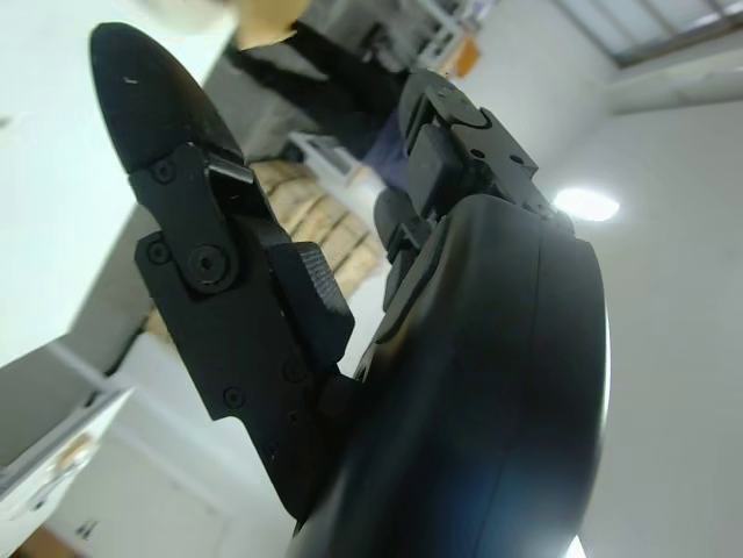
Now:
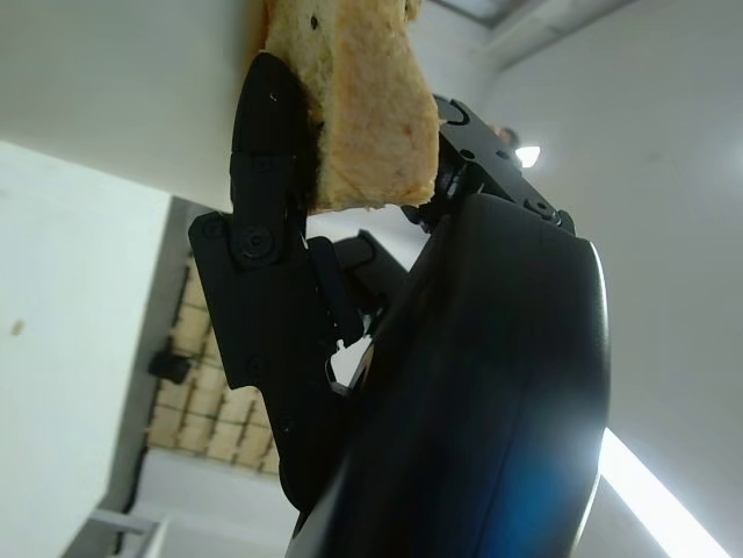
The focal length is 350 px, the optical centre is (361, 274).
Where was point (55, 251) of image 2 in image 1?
[67, 72]
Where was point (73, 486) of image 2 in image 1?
[29, 313]
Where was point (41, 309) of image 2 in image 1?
[37, 123]
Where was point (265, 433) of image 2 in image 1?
hidden
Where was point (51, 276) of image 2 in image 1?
[57, 95]
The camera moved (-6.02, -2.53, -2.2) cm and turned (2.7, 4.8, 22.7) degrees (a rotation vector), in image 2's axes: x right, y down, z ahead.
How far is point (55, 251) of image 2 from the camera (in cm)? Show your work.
Match in image 1: (67, 72)
Lens distortion: too large to triangulate
Estimated depth ≈ 30.2 cm
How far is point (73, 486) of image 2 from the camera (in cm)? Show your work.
Match in image 1: (29, 313)
Lens distortion: small
With the camera's turn undone = (29, 313) rotated by (-2.7, -4.8, -22.7) degrees = (13, 478)
Disparity in x = 13 - 73 = -60 px
Pixels from centre = 13 - 361 = -348 px
Depth = (focal length × move right - pixels from centre × move ahead) / disparity = (350 × (-6.02) - (-348) × (-2.2)) / (-60) = (-2107 - 765.6) / (-60) = -2872.6 / (-60) = 47.9 cm
